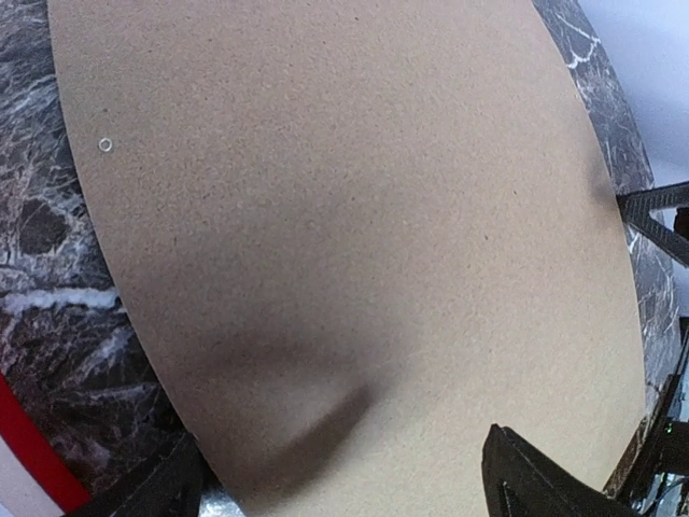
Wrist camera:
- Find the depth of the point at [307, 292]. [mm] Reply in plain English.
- From where the picture was taken, the point at [307, 292] is about 114 mm away.
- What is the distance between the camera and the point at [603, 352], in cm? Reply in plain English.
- Measured from the camera, the point at [603, 352] is 20.1 cm away.
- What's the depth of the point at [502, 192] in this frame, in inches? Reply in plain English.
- From the lens, the point at [502, 192] is about 6.3 in away.
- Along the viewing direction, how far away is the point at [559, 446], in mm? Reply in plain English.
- The camera is separated from the point at [559, 446] by 172 mm.
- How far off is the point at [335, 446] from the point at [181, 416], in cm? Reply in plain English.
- The point at [181, 416] and the point at [335, 446] sit about 5.1 cm from each other.
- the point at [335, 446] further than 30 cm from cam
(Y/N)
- N.
